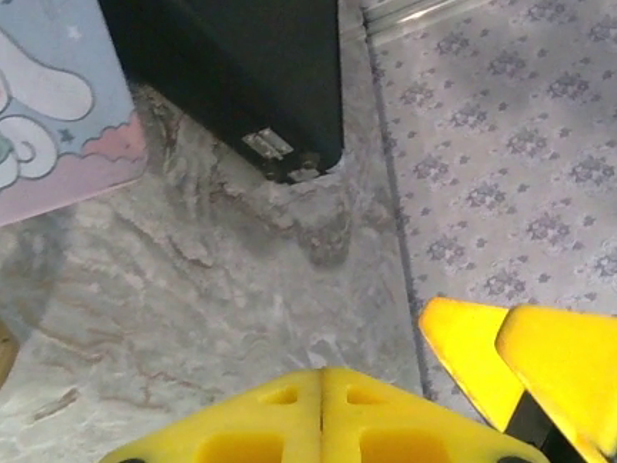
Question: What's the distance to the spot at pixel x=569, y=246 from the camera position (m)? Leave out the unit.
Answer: 0.637

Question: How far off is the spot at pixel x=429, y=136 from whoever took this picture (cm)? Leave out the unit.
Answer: 74.9

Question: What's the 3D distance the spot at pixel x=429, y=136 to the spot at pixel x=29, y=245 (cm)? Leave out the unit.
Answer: 58.9

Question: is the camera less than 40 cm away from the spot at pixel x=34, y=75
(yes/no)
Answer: Yes

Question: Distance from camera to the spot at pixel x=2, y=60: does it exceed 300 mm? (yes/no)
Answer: No

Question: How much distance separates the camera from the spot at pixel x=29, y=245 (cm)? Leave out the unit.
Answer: 25.6

